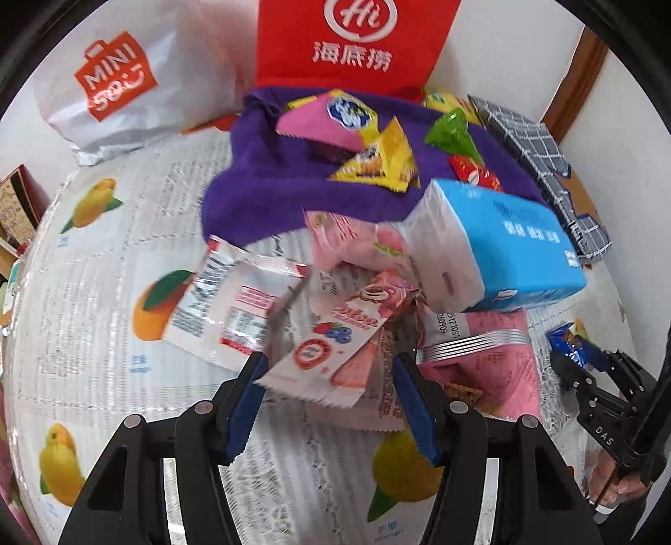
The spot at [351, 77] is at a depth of 23.8 cm.
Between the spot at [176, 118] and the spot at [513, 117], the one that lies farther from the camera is the spot at [513, 117].
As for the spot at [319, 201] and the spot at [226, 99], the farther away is the spot at [226, 99].
